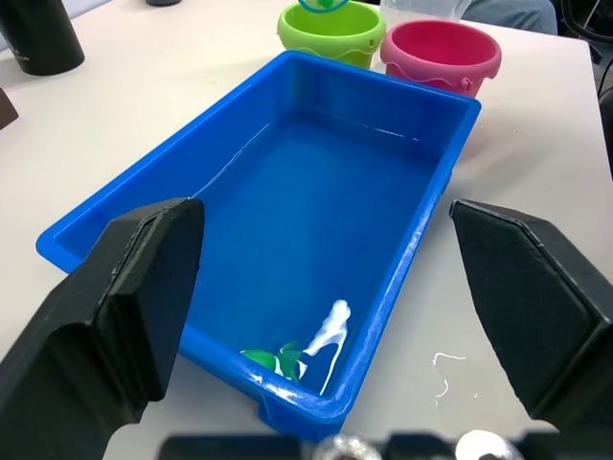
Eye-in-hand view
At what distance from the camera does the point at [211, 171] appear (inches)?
I'd estimate 12.3 in.
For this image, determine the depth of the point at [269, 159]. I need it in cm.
34.9 cm.
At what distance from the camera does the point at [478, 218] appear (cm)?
8.6 cm, roughly.
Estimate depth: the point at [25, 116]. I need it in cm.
About 41.2 cm from the camera.
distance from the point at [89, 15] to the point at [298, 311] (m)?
About 0.683 m.
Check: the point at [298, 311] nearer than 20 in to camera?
Yes
